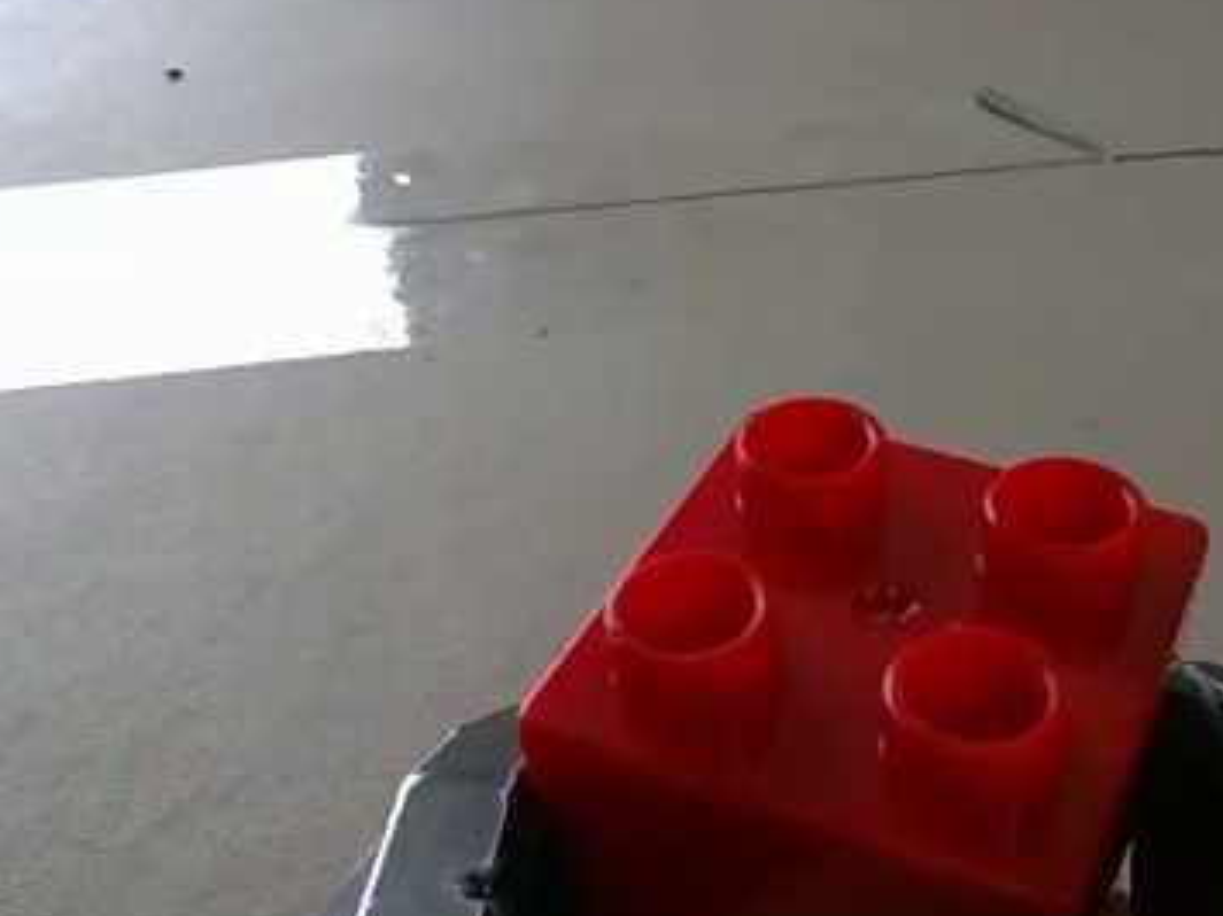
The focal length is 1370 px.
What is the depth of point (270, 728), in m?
0.119
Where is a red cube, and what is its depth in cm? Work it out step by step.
Location: (831, 745)
Edge pixels: (525, 703), (1116, 868)
Apparent span = √((1116 - 525)² + (868 - 703)²) = 614 px
Physical span ≈ 3.4 cm
Distance = focal length × physical span / apparent span = 1370 × 3.4 / 614 = 7.6 cm
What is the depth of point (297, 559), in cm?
13.6
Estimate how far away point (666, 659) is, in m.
0.074
